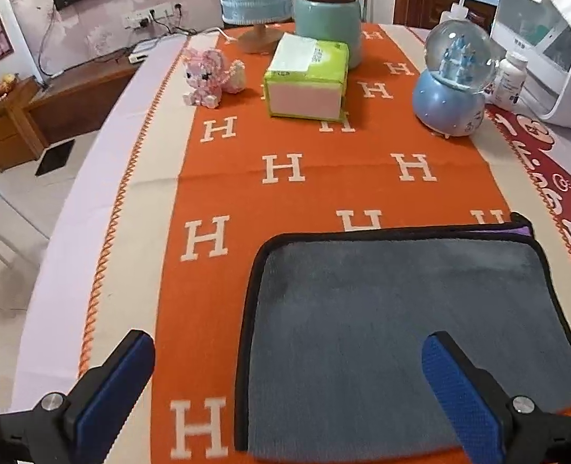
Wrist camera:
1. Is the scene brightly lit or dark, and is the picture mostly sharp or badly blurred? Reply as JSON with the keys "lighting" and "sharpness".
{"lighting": "brightly lit", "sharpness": "mostly sharp"}
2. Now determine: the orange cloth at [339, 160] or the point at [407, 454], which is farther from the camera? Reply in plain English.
The orange cloth at [339, 160], it's more distant.
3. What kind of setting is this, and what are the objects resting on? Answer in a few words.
Indoors, on a cloth-covered table
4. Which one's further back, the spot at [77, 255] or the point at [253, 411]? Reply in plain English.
The spot at [77, 255] lies farther out.
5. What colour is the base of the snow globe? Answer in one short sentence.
The base of the snow globe is blue.
